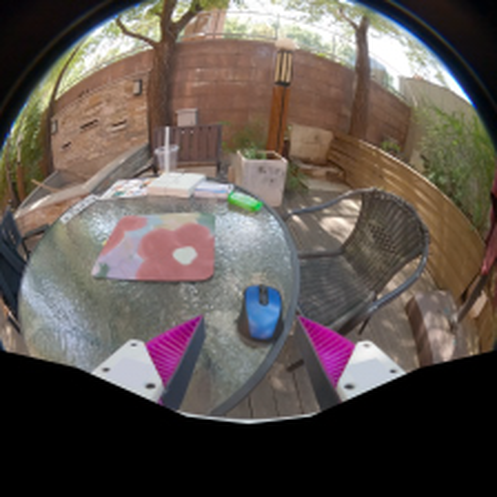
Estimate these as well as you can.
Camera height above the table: 25.3 centimeters.
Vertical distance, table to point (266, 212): 0.0 centimeters.
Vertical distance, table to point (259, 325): 3.0 centimeters.
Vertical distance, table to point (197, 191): 1.6 centimeters.
